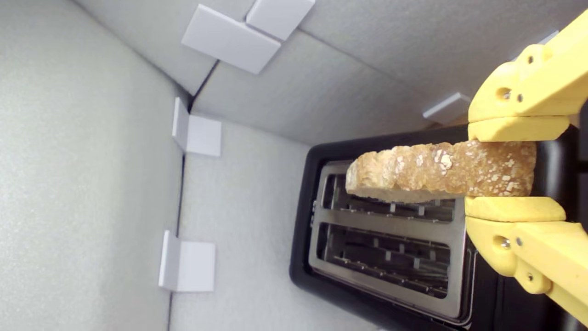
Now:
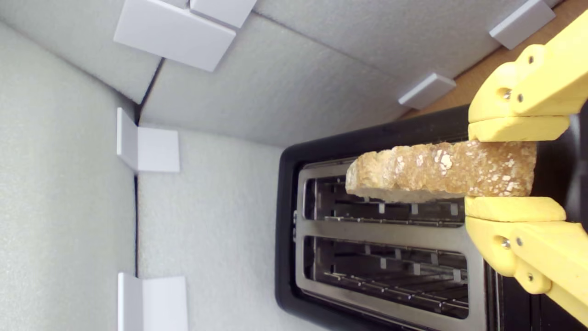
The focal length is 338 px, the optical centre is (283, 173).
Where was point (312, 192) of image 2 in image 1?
[332, 186]
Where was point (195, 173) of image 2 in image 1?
[232, 159]
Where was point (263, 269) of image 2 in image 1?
[281, 250]
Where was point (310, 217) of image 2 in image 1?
[327, 207]
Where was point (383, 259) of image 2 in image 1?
[388, 252]
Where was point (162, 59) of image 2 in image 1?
[218, 60]
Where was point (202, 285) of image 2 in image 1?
[229, 254]
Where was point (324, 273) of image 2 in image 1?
[334, 256]
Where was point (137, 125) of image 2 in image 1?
[189, 113]
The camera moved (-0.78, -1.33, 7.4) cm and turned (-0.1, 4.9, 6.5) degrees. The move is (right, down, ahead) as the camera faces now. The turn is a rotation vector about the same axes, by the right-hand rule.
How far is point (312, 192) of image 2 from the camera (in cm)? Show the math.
In image 1: (332, 186)
Lens distortion: small
Without the rotation = (332, 186) rotated by (0.1, -4.9, -6.5) degrees = (304, 181)
Parallax in y = 181 - 192 = -11 px
Pixels from centre = 181 - 173 = 8 px
Depth = (focal length × move down - pixels from centre × move ahead) / parallax = (338 × (-1.33) - 8 × 7.4) / (-11) = (-449.54 - 59.2) / (-11) = -508.74 / (-11) = 46.2 cm
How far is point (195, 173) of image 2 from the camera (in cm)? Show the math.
In image 1: (232, 159)
Lens distortion: small
Without the rotation = (232, 159) rotated by (0.1, -4.9, -6.5) degrees = (201, 166)
Parallax in y = 166 - 173 = -7 px, too small to triangulate
Estimated depth ≈ 58.1 cm
